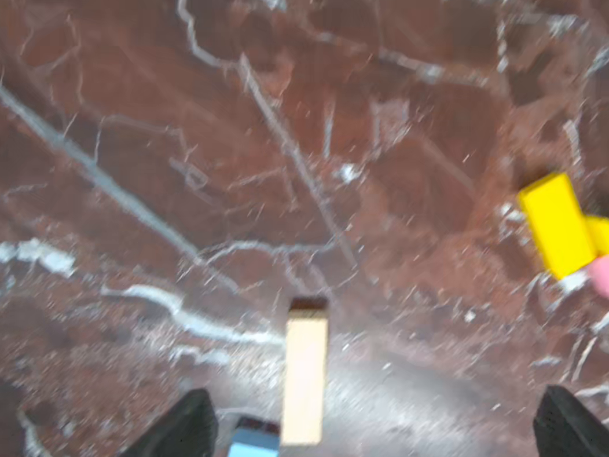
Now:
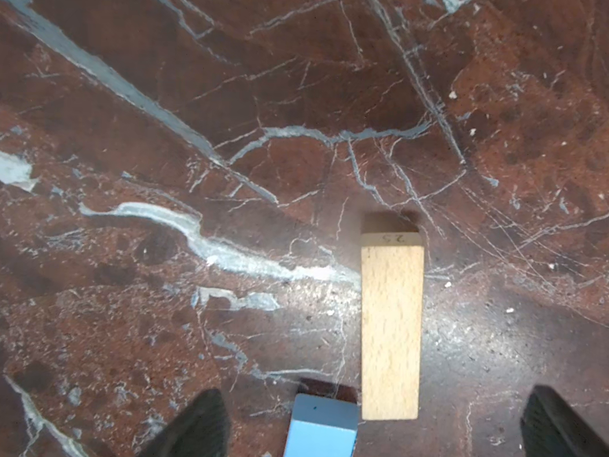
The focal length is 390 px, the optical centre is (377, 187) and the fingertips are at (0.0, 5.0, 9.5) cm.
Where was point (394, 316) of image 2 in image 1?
[307, 367]
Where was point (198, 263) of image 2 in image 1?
[177, 328]
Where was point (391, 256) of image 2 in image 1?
[306, 326]
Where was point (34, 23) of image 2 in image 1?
[95, 174]
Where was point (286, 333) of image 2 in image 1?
[233, 380]
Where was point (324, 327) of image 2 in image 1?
[260, 376]
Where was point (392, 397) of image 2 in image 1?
[304, 427]
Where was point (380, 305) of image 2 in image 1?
[298, 359]
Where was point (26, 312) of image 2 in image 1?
[46, 362]
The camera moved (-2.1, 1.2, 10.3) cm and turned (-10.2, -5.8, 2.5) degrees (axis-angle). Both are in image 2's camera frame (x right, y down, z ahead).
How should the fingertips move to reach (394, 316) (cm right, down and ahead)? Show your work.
Match in image 1: (307, 367)
Lens distortion: small
Corrected for the turn = (307, 367) rotated by (10.2, 5.8, -2.5) degrees = (356, 289)
Disparity in x = 356 - 394 = -38 px
Pixels from centre = 356 - 377 = -21 px
Depth = (focal length · move right - pixels from centre · move ahead) / disparity = (390 · (-2.1) - (-21) · 10.3) / (-38) = (-819 - (-216.3)) / (-38) = -602.7 / (-38) = 15.9 cm
Right of the camera ≈ 0.7 cm
Down from the camera ≈ 4.9 cm
Offset = (right, down, depth) - fingertips = (0.7, 4.9, 15.9) - (0.0, 5.0, 9.5) = (0.7, -0.1, 6.4) cm
Between the fingers? no
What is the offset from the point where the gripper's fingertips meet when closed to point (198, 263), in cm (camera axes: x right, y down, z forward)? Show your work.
Match in image 1: (177, 328)
Lens distortion: small
Corrected for the turn = (177, 328) rotated by (10.2, 5.8, -2.5) degrees = (237, 256)
Disparity in x = 237 - 198 = 39 px
Pixels from centre = 237 - 377 = -140 px
Depth = (focal length · move right - pixels from centre · move ahead) / disparity = (390 · (-2.1) - (-140) · 10.3) / 39 = (-819 - (-1442)) / 39 = 623 / 39 = 16.0 cm
Right of the camera ≈ -7.3 cm
Down from the camera ≈ 2.9 cm
Offset = (right, down, depth) - fingertips = (-7.3, 2.9, 16.0) - (0.0, 5.0, 9.5) = (-7.3, -2.1, 6.5) cm
Between the fingers? no
